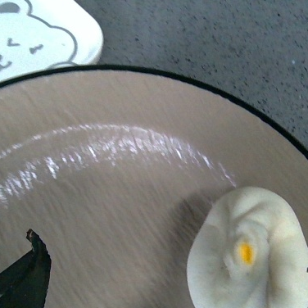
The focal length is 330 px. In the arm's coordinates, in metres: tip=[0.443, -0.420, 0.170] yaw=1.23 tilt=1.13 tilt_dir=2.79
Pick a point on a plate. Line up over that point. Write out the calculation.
Plate: pixel (96, 199)
Spot straight below the gripper: (168, 300)
Gap right in the image ≈ -0.034 m
Gap up in the image ≈ 0.045 m
Image right, in the arm's axes = (cos(yaw), sin(yaw)) = (cos(1.23), sin(1.23)) = (0.334, 0.942)
Image up, in the arm's axes = (-sin(yaw), cos(yaw)) = (-0.942, 0.334)
Move = gap right * image right + gap up * image up = -0.034 * (0.334, 0.942) + 0.045 * (-0.942, 0.334) = (-0.054, -0.017) m
New position = tip + move = (0.443, -0.420) + (-0.054, -0.017) = (0.389, -0.437) m
Distance to move = sqrt((-0.054)^2 + (-0.017)^2) = 0.057 m
Lined up to begin with (within 0.02 m)? 0.057 >= 0.02, so no
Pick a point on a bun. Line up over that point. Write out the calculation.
Bun: pixel (249, 265)
Spot straight below the gripper: (168, 300)
Gap right in the image ≈ 0.029 m
Gap up in the image ≈ 0.006 m
Image right, in the arm's axes = (cos(yaw), sin(yaw)) = (cos(1.23), sin(1.23)) = (0.334, 0.942)
Image up, in the arm's axes = (-sin(yaw), cos(yaw)) = (-0.942, 0.334)
Move = gap right * image right + gap up * image up = 0.029 * (0.334, 0.942) + 0.006 * (-0.942, 0.334) = (0.004, 0.029) m
New position = tip + move = (0.443, -0.420) + (0.004, 0.029) = (0.447, -0.391) m
Distance to move = sqrt(0.004^2 + 0.029^2) = 0.029 m
Lined up to begin with (within 0.02 m)? 0.029 >= 0.02, so no
